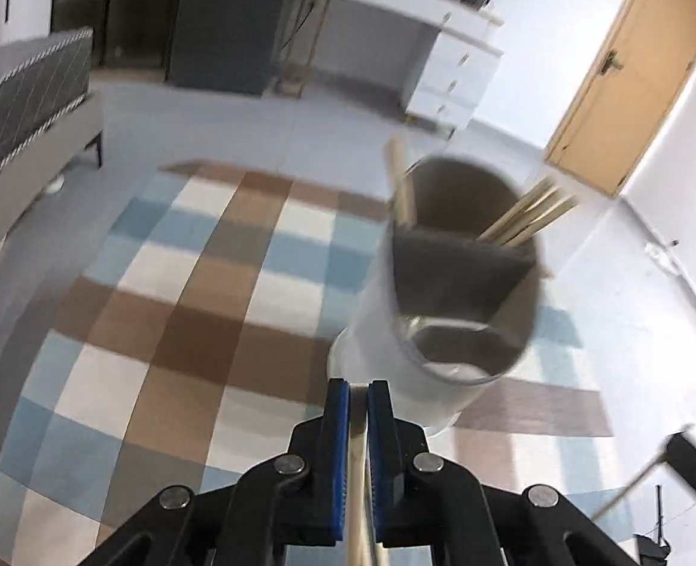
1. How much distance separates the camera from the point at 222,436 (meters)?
I'd estimate 0.233 meters.
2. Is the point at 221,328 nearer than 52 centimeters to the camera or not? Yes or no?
yes
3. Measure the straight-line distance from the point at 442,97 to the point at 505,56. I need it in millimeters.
~721 millimeters
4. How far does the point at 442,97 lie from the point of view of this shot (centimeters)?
Its depth is about 163.5 centimeters.
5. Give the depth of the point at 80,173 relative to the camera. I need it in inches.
Roughly 34.8 inches.
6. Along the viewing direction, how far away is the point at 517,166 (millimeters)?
About 1973 millimeters from the camera.
